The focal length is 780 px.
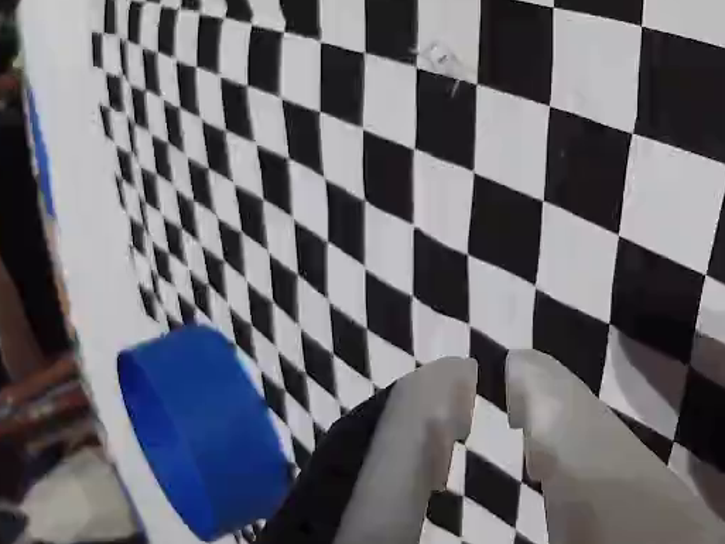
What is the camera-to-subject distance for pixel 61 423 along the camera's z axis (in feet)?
4.702

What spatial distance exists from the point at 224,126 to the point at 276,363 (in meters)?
0.092

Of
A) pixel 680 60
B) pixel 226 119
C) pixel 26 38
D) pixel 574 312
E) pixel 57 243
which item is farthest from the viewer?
pixel 57 243

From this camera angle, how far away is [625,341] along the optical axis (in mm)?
147

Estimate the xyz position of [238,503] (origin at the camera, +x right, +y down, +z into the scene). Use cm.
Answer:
(-5.5, 10.0, 31.5)

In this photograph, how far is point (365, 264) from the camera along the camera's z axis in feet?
0.705

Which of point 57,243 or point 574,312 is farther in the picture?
point 57,243

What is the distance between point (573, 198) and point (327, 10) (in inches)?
3.45

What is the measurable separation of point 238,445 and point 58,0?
0.963 feet

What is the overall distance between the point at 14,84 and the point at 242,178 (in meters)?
0.627

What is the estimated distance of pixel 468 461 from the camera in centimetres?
20.7

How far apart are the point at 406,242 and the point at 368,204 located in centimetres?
1.6

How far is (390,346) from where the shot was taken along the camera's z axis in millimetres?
218

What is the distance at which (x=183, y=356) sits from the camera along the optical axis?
32.3 cm

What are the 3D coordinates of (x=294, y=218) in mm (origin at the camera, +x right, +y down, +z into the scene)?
(-21, -17, 242)

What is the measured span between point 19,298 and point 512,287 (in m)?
0.750

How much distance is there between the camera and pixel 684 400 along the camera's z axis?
13.9 centimetres

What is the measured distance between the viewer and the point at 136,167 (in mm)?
365

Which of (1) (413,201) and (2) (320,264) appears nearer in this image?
(1) (413,201)

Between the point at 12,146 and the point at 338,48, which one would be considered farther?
the point at 12,146

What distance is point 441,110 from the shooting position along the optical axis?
0.558ft

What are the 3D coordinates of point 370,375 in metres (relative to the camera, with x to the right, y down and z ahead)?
(0.002, 0.031, 0.233)

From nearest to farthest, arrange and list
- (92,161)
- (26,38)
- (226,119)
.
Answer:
(226,119) → (92,161) → (26,38)
